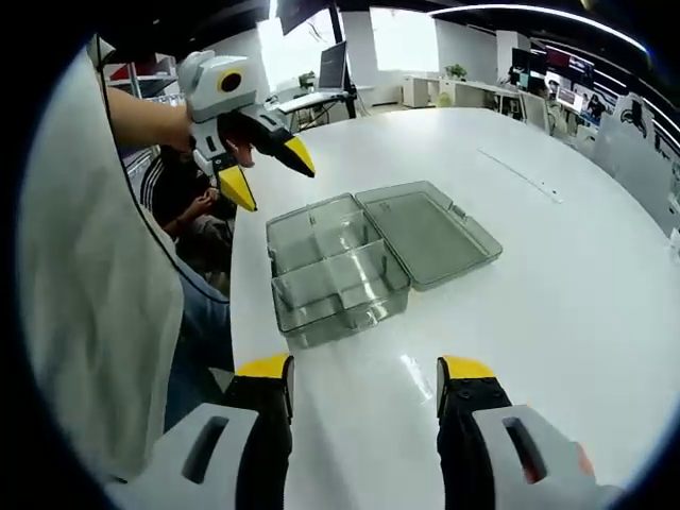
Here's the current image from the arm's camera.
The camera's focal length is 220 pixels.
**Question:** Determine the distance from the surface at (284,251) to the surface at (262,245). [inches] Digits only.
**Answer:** 3.7

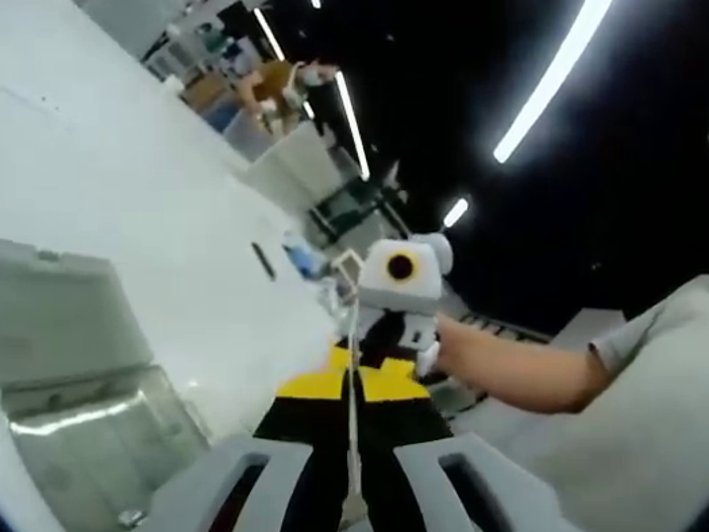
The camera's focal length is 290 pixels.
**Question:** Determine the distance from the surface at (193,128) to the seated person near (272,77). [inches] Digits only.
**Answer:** 28.2

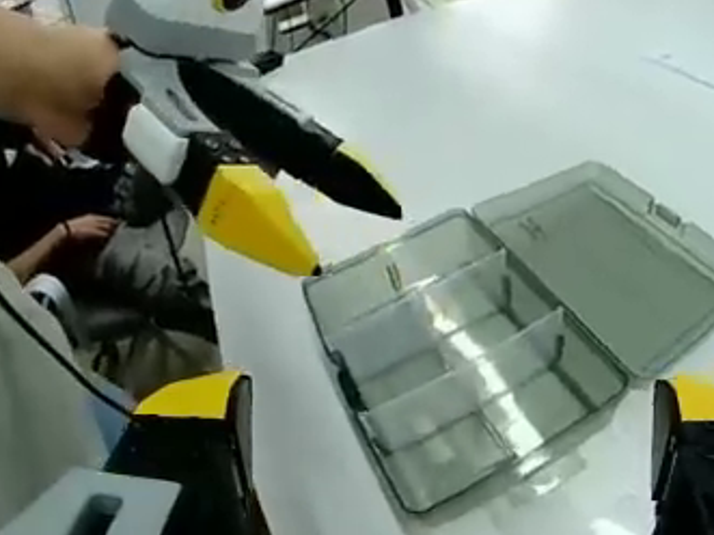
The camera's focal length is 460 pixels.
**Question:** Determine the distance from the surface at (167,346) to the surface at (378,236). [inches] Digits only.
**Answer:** 45.5

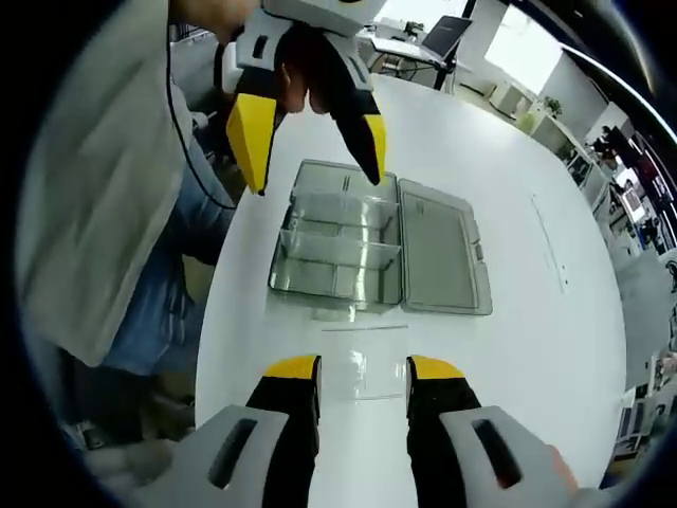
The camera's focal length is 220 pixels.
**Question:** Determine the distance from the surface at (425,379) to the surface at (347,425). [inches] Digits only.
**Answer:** 5.7

